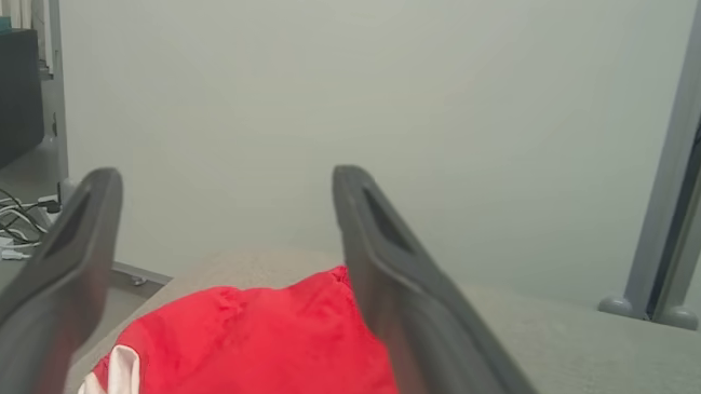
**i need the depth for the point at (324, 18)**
29.7 inches.

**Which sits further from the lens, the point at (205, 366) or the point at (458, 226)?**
The point at (458, 226).

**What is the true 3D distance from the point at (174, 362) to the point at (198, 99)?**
23.8 inches.

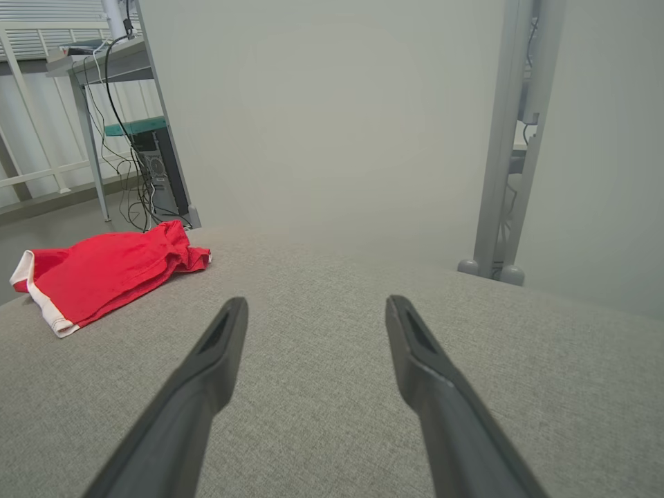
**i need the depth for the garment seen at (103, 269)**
15.1 inches.

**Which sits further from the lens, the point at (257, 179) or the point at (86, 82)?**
The point at (86, 82).

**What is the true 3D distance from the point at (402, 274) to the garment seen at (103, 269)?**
13.7 inches.

